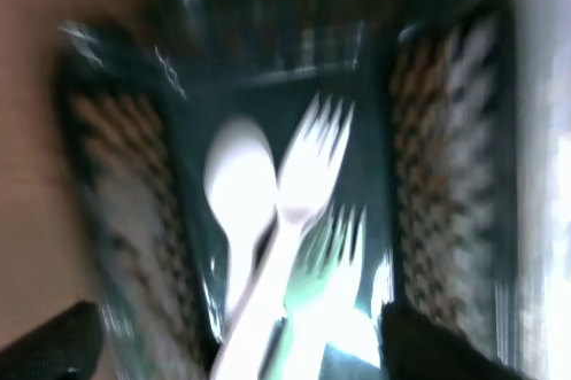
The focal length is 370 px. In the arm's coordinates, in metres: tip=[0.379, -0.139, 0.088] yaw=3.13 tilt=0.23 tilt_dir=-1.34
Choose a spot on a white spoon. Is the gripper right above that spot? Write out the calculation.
White spoon: at (240, 187)
Going straight down, the gripper lands at: (244, 213)
Gap right in the image ≈ -0.002 m
Gap up in the image ≈ 0.013 m
Image right, in the arm's axes = (cos(yaw), sin(yaw)) = (cos(3.13), sin(3.13)) = (-1.000, 0.012)
Image up, in the arm's axes = (-sin(yaw), cos(yaw)) = (-0.012, -1.000)
Move = gap right × image right + gap up × image up = -0.002 × (-1.000, 0.012) + 0.013 × (-0.012, -1.000) = (0.002, -0.013) m
Target = tip + move = (0.379, -0.139) + (0.002, -0.013) = (0.381, -0.152) m
Length of the move = √(0.002² + (-0.013)²) = 0.013 m
Lined up (within 0.02 m)? 0.013 < 0.02, so yes
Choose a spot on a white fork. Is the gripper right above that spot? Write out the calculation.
White fork: at (317, 147)
Going straight down, the gripper lands at: (244, 213)
Gap right in the image ≈ 0.035 m
Gap up in the image ≈ 0.033 m
Image right, in the arm's axes = (cos(yaw), sin(yaw)) = (cos(3.13), sin(3.13)) = (-1.000, 0.012)
Image up, in the arm's axes = (-sin(yaw), cos(yaw)) = (-0.012, -1.000)
Move = gap right × image right + gap up × image up = 0.035 × (-1.000, 0.012) + 0.033 × (-0.012, -1.000) = (-0.035, -0.033) m
Target = tip + move = (0.379, -0.139) + (-0.035, -0.033) = (0.344, -0.172) m
Length of the move = √((-0.035)² + (-0.033)²) = 0.048 m
Lined up (within 0.02 m)? 0.048 ≥ 0.02, so no
